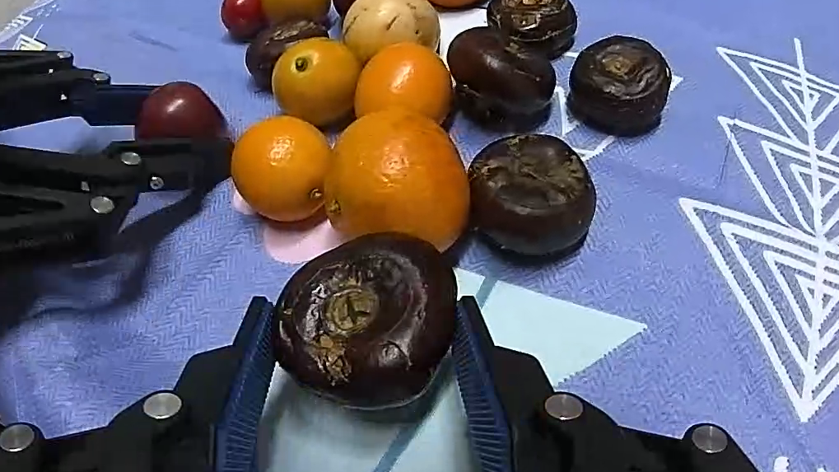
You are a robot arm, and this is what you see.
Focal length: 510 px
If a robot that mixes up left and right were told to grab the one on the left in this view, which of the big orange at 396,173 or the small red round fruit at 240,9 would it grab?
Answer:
The big orange
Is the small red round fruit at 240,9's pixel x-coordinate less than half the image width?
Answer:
Yes
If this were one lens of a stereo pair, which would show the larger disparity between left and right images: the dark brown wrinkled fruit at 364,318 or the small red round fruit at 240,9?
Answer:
The dark brown wrinkled fruit
